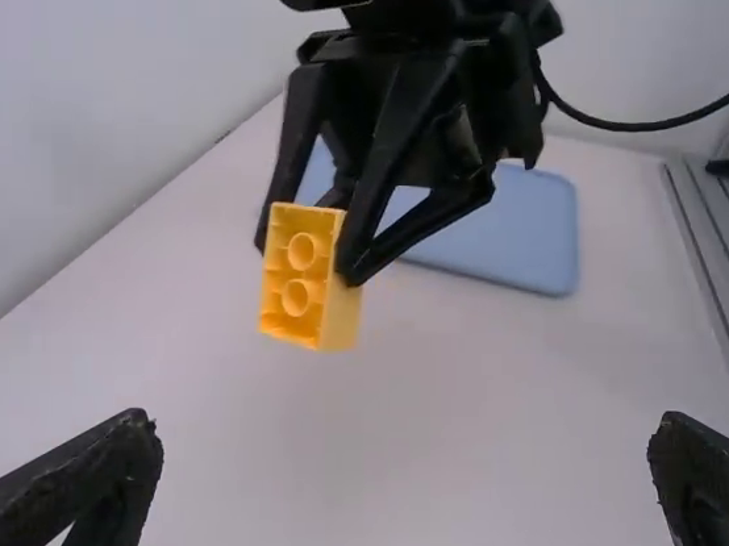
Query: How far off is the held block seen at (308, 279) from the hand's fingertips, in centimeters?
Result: The gap is 9.1 cm.
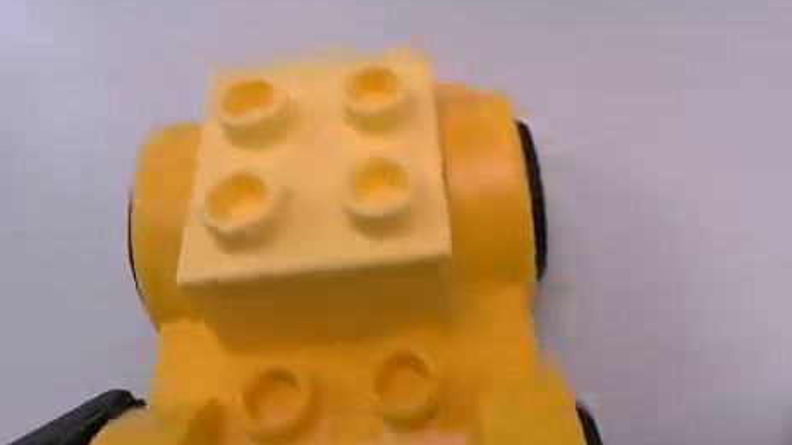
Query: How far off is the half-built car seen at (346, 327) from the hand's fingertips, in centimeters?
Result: The gap is 2.3 cm.
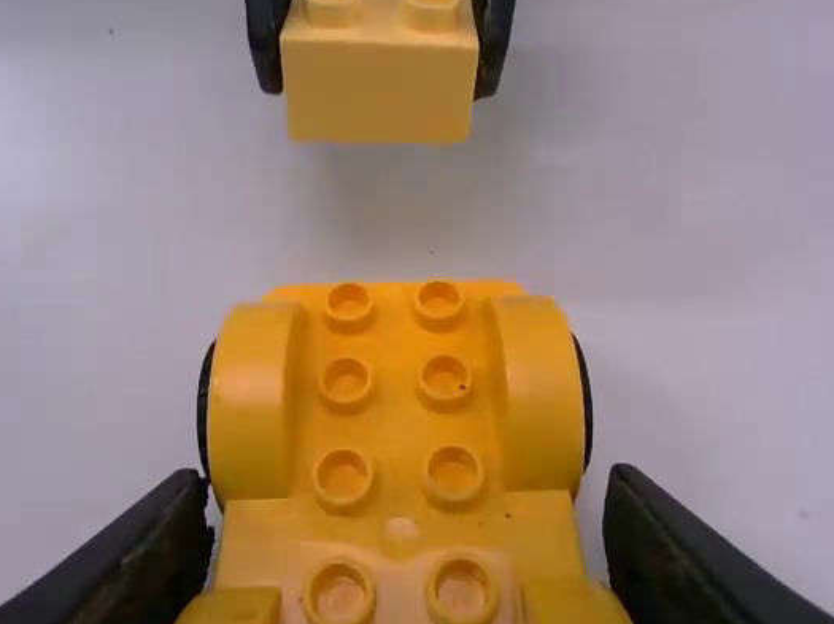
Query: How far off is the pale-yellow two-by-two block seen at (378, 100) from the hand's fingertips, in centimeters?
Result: The gap is 6.5 cm.
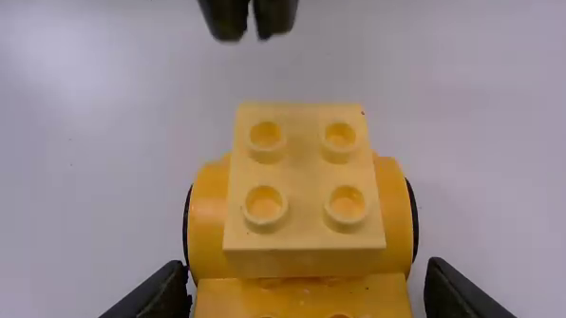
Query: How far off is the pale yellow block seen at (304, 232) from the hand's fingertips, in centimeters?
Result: The gap is 2.5 cm.
